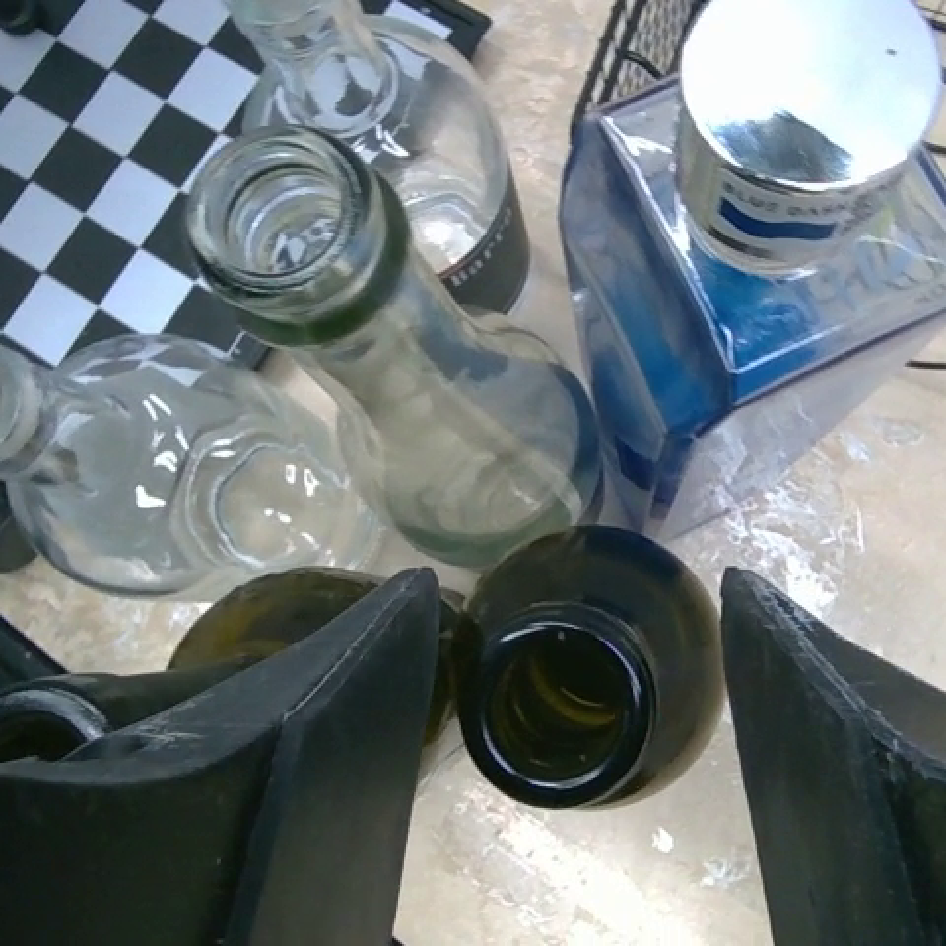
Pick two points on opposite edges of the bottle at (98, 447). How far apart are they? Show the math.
Real size ≈ 7.7 cm
Opposite edges: (85, 581), (110, 340)
Apparent size = sqrt((110 - 85)^2 + (581 - 340)^2) = 242 px
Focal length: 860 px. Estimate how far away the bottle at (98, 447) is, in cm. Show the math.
Distance from the camera = focal length * real size / apparent size = 860 * 7.7 / 242 = 27.4 cm
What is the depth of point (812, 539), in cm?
40.7
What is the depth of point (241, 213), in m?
0.124
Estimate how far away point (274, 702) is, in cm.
8.3
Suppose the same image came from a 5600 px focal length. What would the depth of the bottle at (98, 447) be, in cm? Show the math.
Distance from the camera = focal length * real size / apparent size = 5600 * 7.7 / 242 = 178.2 cm
